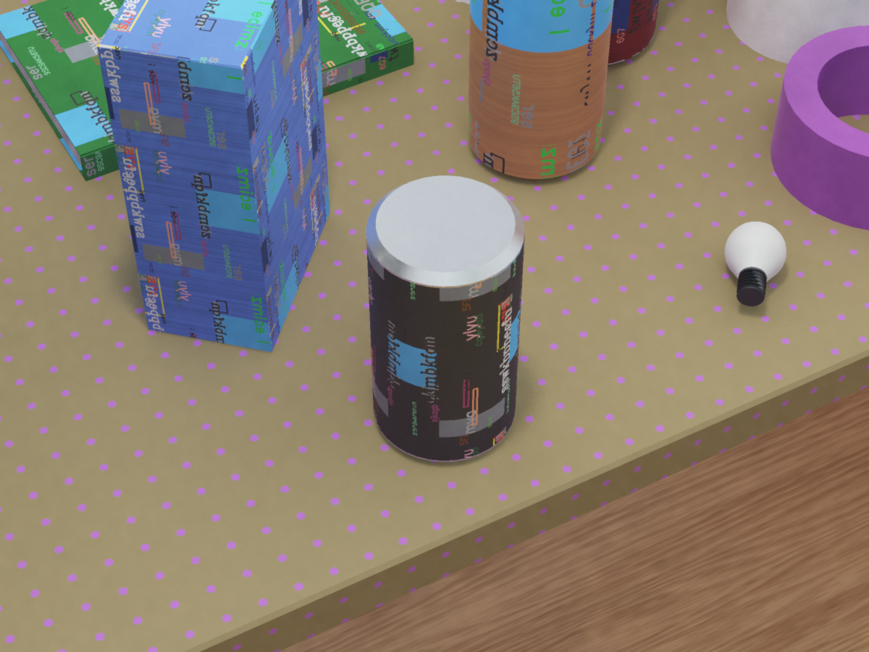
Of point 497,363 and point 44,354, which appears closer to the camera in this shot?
point 497,363

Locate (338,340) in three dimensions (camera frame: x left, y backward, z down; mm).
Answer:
(47, -828, 7)

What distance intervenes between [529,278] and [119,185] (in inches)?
8.87

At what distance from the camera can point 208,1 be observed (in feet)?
2.379

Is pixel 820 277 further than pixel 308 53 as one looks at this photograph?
Yes

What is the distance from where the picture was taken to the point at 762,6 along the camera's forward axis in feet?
3.141

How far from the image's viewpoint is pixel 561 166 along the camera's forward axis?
35.23 inches

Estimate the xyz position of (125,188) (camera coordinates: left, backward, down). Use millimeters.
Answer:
(138, -763, -61)

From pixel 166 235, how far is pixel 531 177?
21.3 cm

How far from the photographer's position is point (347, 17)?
0.973m

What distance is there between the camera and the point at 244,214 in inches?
29.81

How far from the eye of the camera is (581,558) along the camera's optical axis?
1.593m

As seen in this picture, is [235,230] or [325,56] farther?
[325,56]

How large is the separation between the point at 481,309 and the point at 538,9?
187 millimetres

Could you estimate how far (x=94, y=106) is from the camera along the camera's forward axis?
0.920 m

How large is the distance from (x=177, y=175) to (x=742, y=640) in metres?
0.942

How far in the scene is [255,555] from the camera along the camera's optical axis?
0.742 meters
